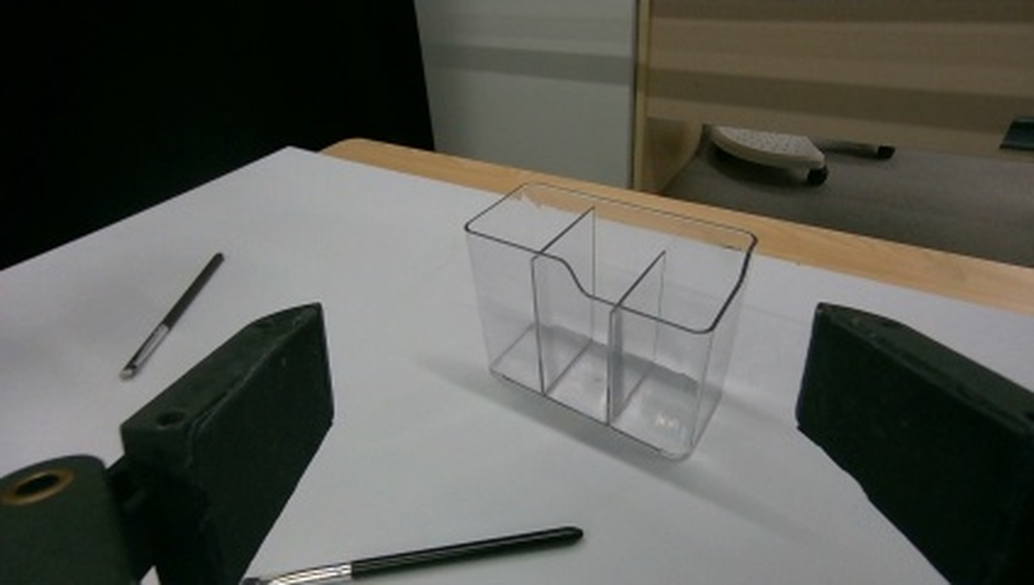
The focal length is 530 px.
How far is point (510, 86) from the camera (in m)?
1.642
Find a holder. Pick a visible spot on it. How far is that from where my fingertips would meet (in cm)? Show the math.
Where the fingertips would meet: at (557, 322), depth ~ 11.2 cm
Holder: at (613, 276), depth ~ 30.0 cm
Forward = object depth - fingertip depth = 30.0 - 11.2 = 18.8 cm
Right of the fingertips ~ 4.6 cm
Down from the fingertips ~ -1.5 cm
Straight-line distance = sqrt(forward**2 + right**2 + down**2) = sqrt(18.8**2 + 4.6**2 + (-1.5)**2) = 19.4 cm
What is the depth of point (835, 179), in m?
1.765
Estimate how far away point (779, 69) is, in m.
1.258
